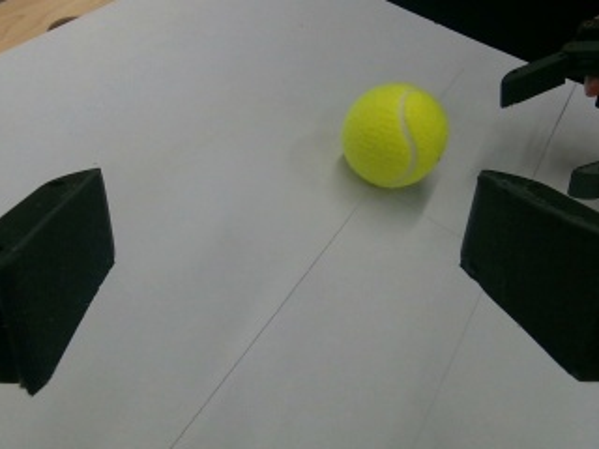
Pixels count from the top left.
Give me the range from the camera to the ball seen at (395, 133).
about 0.245 meters
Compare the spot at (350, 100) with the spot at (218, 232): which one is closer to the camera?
the spot at (218, 232)
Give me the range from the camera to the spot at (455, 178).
about 0.315 meters
